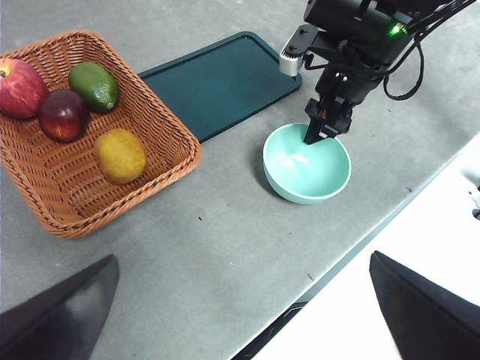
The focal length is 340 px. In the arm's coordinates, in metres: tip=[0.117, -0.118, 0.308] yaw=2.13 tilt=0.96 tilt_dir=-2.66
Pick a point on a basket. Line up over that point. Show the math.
Basket: pixel (46, 202)
Spot straight below the gripper: below the picture
Gap right in the picture: about -0.194 m
Gap up in the picture: about 0.143 m
Picture right, in the arm's axes = (cos(yaw), sin(yaw)) = (cos(2.13), sin(2.13)) = (-0.531, 0.848)
Picture up, in the arm's axes = (-sin(yaw), cos(yaw)) = (-0.848, -0.531)
Move = gap right * picture right + gap up * picture up = -0.194 * (-0.531, 0.848) + 0.143 * (-0.848, -0.531) = (-0.018, -0.240) m
Goal = tip + move = (0.117, -0.118) + (-0.018, -0.240) = (0.099, -0.358) m
Distance to move = sqrt((-0.018)^2 + (-0.240)^2) = 0.241 m
Already lined up (within 0.02 m)? 0.241 >= 0.02, so no
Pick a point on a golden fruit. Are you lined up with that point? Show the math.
Golden fruit: pixel (120, 155)
Spot straight below the gripper: below the picture
Gap right in the picture: about -0.130 m
Gap up in the picture: about 0.211 m
Picture right, in the arm's axes = (cos(yaw), sin(yaw)) = (cos(2.13), sin(2.13)) = (-0.531, 0.848)
Picture up, in the arm's axes = (-sin(yaw), cos(yaw)) = (-0.848, -0.531)
Move = gap right * picture right + gap up * picture up = -0.130 * (-0.531, 0.848) + 0.211 * (-0.848, -0.531) = (-0.110, -0.222) m
Goal = tip + move = (0.117, -0.118) + (-0.110, -0.222) = (0.007, -0.340) m
Distance to move = sqrt((-0.110)^2 + (-0.222)^2) = 0.248 m
Lined up (within 0.02 m)? 0.248 >= 0.02, so no
